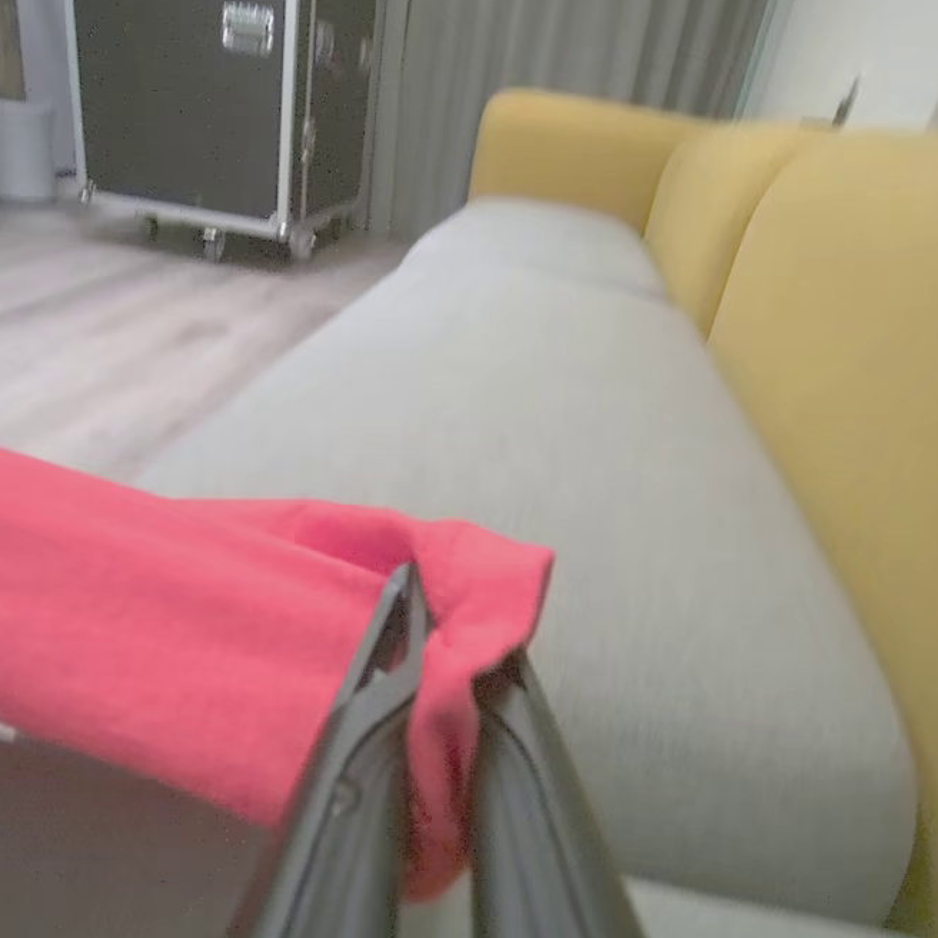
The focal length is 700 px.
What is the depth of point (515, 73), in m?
2.905
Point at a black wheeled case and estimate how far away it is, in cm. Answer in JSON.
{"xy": [219, 39], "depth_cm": 202.8}
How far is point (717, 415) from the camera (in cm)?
77.4
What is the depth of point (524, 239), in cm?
160.7
